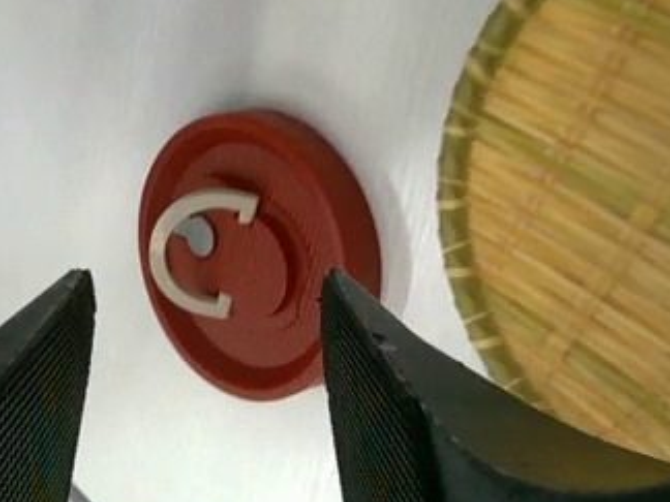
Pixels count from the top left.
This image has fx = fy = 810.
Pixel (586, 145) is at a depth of 23.3 cm.
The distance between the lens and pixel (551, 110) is 23.4 cm.
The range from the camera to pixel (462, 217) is 25.1 cm.
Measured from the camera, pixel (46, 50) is 40.4 cm away.
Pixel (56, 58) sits 40.0 cm from the camera.
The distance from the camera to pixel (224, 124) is 30.9 cm.
